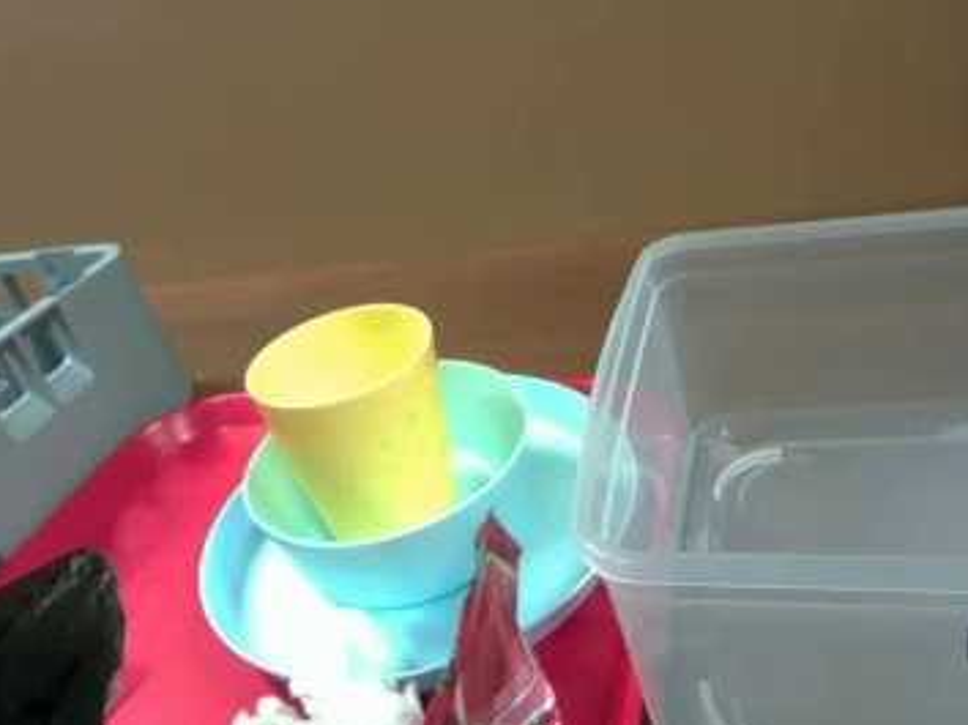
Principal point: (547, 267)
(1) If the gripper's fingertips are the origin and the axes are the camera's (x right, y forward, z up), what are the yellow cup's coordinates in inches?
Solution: (-2.5, 9.3, -1.3)
